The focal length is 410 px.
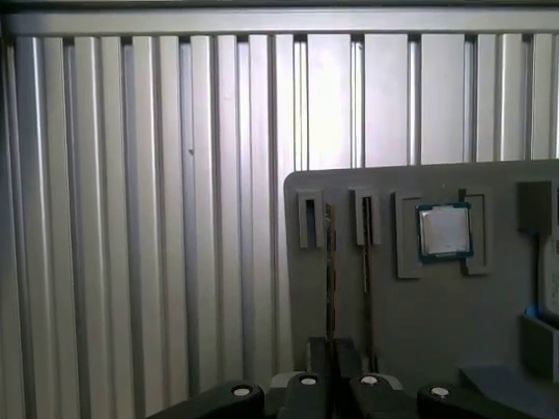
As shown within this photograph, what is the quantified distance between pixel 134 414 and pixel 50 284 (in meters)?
0.110

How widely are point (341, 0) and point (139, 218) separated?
0.664 ft

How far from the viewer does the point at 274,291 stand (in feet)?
0.936

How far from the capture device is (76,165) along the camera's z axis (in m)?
0.290

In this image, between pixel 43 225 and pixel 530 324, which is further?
pixel 43 225

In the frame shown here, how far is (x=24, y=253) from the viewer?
29.2cm

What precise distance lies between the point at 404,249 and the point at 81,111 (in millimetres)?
239

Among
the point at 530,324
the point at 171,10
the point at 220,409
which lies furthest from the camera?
the point at 171,10

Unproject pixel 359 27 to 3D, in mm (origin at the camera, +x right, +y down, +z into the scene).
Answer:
(54, -123, 278)

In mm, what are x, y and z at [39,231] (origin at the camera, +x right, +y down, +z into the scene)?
(-166, 16, 291)

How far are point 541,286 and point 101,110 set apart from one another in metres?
0.321

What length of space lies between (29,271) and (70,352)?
2.50 inches

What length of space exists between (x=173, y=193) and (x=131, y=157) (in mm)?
38

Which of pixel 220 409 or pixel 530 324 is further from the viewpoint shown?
pixel 530 324

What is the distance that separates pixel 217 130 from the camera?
0.285 metres

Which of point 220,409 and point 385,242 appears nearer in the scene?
point 220,409

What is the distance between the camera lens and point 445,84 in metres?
0.277

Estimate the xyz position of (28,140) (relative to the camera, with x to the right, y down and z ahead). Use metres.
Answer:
(-0.173, -0.047, 0.290)

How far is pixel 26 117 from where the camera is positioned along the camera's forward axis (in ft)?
0.951

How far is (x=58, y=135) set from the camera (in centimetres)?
28.9

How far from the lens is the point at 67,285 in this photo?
0.955 ft

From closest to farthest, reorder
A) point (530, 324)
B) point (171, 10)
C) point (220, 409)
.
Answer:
point (220, 409)
point (530, 324)
point (171, 10)

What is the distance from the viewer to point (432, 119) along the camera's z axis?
0.278m
